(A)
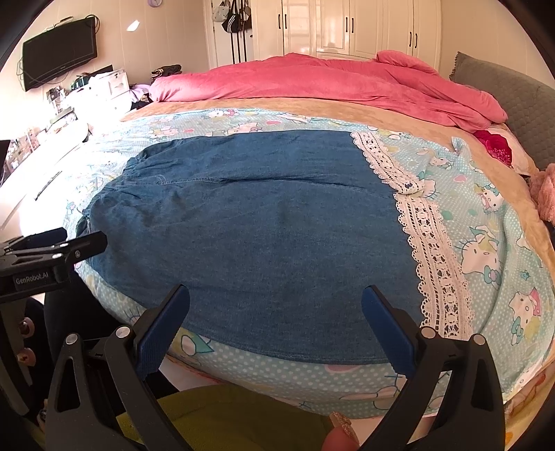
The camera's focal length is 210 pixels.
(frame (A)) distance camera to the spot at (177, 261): 19.3 centimeters
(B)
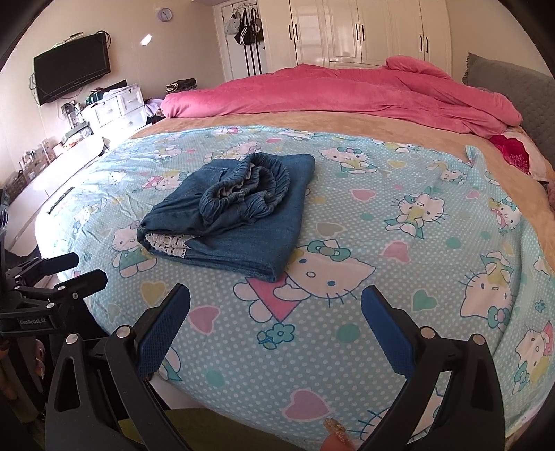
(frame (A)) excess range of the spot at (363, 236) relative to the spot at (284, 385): 5.8 centimeters
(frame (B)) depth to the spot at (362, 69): 83.1 centimeters
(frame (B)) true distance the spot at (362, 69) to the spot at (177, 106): 97.9 centimeters
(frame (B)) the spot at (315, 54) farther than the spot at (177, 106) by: 105.6 centimeters
